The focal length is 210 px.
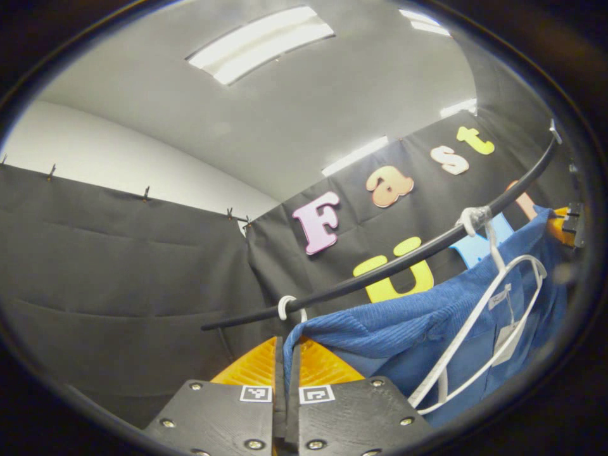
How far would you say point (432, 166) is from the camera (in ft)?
2.833

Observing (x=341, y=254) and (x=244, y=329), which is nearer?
(x=244, y=329)

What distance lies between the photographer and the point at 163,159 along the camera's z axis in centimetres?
130.2

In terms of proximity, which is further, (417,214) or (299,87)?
(299,87)

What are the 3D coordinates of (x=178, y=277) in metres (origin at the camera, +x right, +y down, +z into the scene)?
(-0.542, 0.249, 0.735)

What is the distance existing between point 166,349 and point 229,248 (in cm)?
71.3

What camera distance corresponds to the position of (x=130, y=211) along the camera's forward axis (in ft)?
2.353

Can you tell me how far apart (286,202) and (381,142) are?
2.078 metres

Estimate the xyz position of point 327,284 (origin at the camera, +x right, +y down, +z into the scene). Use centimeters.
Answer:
(11.2, 29.5, 90.6)

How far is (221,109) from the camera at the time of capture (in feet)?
4.534

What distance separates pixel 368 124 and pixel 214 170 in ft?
6.330

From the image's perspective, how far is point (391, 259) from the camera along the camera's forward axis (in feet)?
2.706

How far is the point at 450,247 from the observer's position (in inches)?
27.14

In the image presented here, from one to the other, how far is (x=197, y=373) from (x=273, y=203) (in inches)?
97.43

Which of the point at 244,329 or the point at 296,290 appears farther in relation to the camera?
the point at 296,290

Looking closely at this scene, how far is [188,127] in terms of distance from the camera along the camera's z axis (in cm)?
140.8

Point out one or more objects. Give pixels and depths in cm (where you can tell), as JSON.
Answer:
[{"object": "blue garment", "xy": [413, 323]}, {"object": "black rail", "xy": [382, 269], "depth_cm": 22.6}]

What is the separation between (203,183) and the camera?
1.616 m
